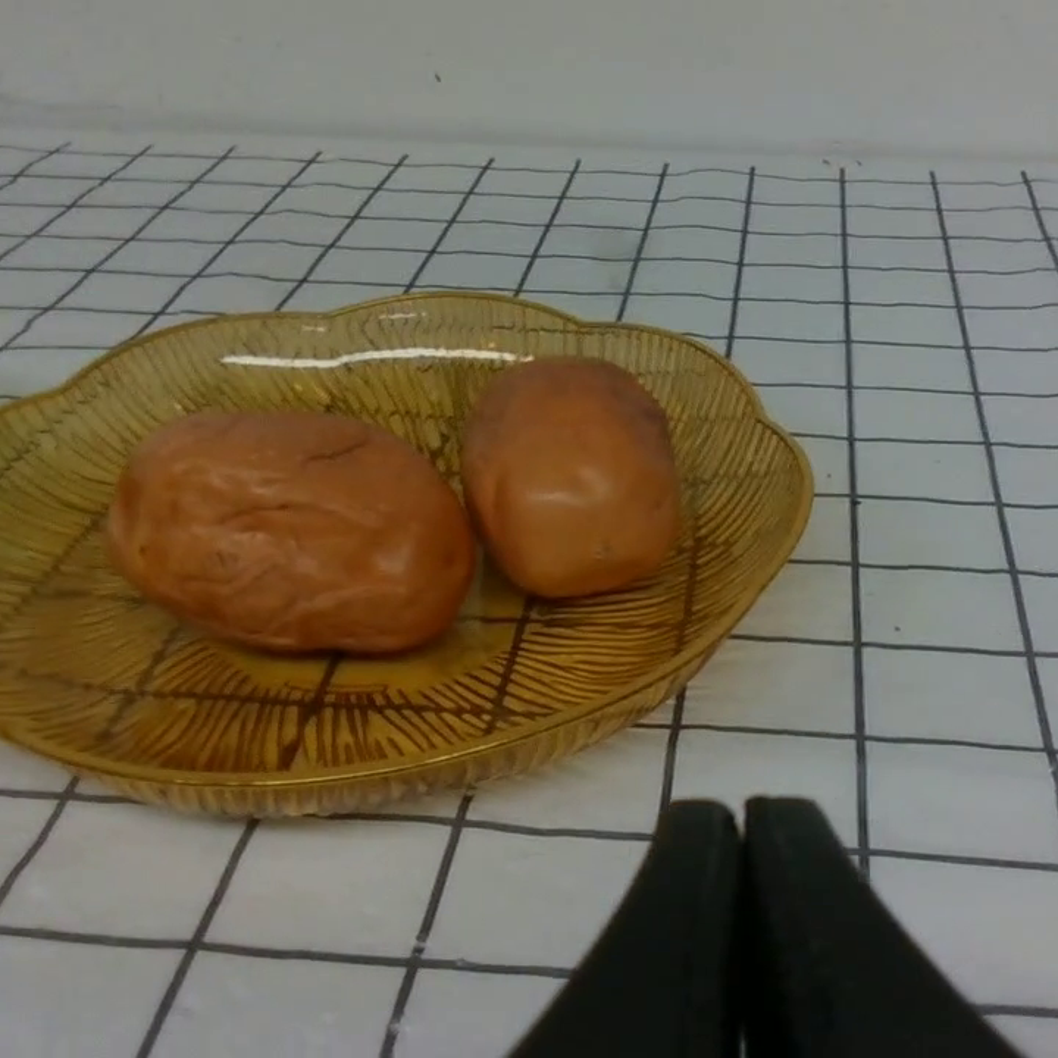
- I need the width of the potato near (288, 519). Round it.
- 6 cm
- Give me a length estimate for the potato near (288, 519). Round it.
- 9 cm
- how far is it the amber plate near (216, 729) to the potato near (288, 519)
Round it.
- 6 cm
